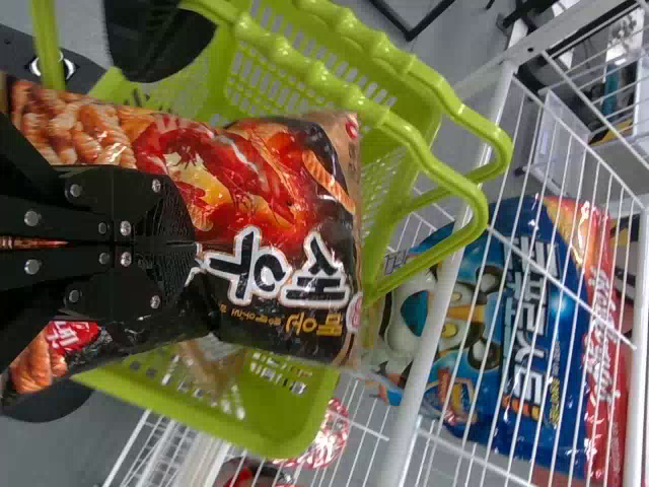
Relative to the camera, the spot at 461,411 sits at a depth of 399 mm.
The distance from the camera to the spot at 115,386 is 273 mm.
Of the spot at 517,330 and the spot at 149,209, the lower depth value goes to the spot at 149,209.
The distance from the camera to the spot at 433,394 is 417 mm.
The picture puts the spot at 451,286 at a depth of 285 mm.
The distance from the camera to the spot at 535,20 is 2339 mm.
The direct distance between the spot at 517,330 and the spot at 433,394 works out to 108 mm.
